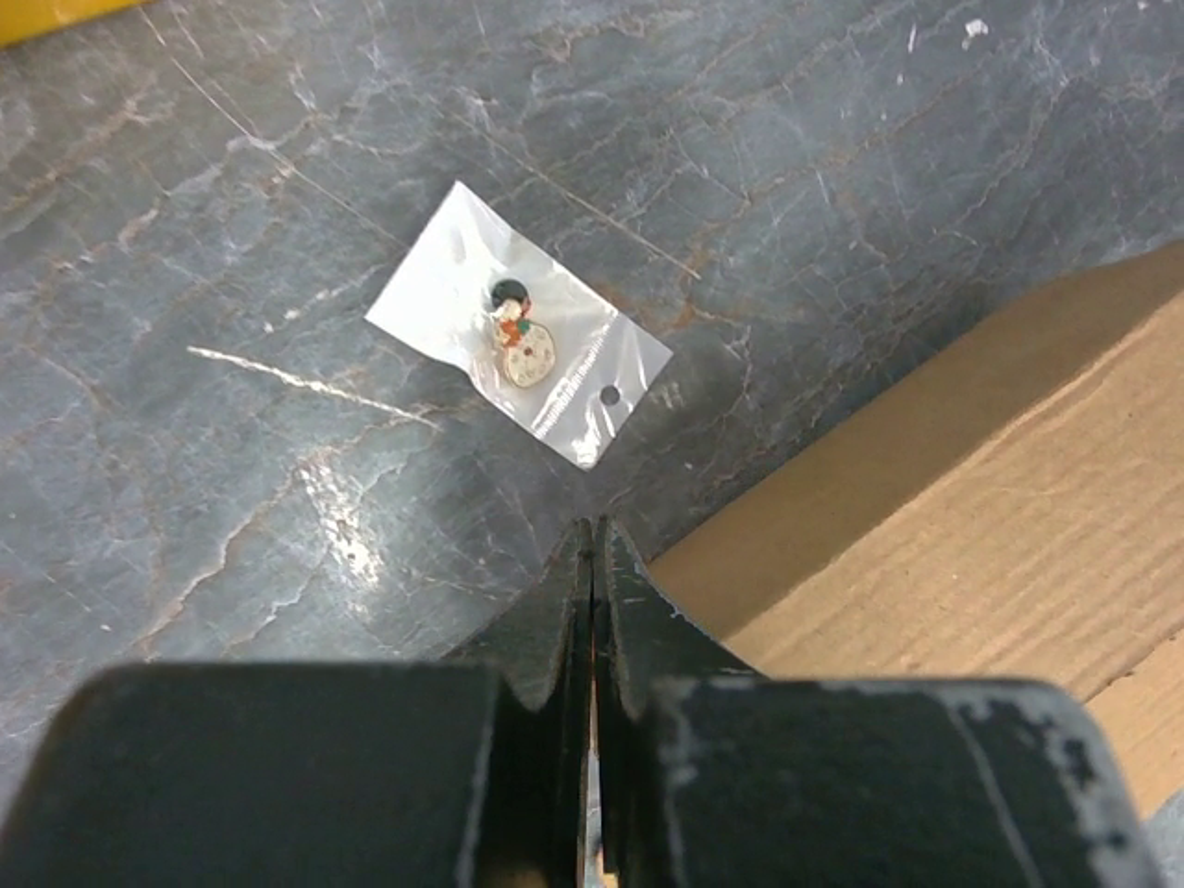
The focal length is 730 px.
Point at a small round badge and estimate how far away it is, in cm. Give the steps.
Position in the image: (524, 341)
Endpoints: (513, 280), (533, 383)
Size in the image = √((533 - 513)² + (383 - 280)²) = 105 px
Physical size ≈ 2.9 cm
Depth = focal length · physical size / size in the image = 730 · 2.9 / 105 = 20.2 cm
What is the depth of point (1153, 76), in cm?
24.4
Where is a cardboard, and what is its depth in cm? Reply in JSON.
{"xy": [985, 526], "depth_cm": 15.5}
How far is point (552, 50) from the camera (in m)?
0.204
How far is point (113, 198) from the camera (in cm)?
18.6
